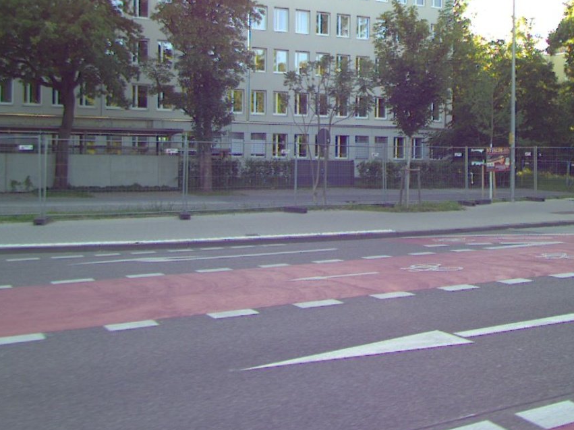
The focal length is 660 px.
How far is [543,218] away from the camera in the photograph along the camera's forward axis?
18.2m

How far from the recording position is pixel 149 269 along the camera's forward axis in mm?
9443

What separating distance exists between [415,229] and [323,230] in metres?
2.36

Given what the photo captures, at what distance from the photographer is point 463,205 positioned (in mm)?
20723

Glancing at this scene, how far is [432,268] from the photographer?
9205 millimetres

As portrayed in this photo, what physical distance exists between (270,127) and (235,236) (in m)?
38.6

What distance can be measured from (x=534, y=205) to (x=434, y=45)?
591 cm

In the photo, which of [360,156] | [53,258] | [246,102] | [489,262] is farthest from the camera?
[246,102]

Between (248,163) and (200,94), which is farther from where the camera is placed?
(248,163)

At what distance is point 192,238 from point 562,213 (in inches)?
435

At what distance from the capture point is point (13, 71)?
3670cm

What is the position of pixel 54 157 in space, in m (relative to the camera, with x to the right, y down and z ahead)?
(-12.67, -3.08, 37.00)

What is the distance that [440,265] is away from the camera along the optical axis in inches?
375

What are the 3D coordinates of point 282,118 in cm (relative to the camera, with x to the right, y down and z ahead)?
(-28, -735, 5237)

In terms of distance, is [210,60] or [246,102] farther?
[246,102]

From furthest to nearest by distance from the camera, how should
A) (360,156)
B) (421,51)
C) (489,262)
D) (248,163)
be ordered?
(360,156) > (248,163) > (421,51) > (489,262)

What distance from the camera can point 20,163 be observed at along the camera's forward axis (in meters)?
37.3

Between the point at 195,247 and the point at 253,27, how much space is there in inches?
1620

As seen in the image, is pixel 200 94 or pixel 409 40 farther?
pixel 200 94

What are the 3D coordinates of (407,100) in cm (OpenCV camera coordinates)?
(381, -348, 2067)

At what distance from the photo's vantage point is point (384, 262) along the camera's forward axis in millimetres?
9863

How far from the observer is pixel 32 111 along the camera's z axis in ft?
152

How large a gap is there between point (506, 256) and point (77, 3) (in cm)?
2638
